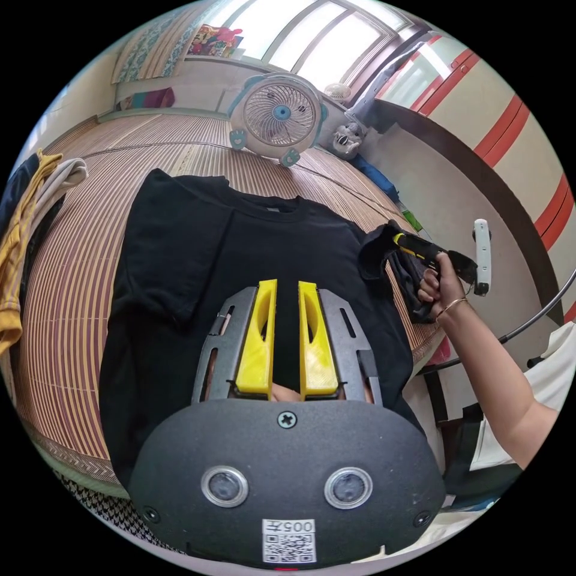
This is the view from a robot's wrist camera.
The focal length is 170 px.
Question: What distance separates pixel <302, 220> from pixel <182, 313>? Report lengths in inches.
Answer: 12in

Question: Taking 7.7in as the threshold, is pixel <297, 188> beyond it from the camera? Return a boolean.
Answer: true

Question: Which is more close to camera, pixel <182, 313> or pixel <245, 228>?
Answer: pixel <182, 313>

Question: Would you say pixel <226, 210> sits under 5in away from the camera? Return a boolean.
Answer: false

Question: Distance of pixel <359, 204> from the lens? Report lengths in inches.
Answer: 26in

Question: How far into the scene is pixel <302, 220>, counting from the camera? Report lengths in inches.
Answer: 14in

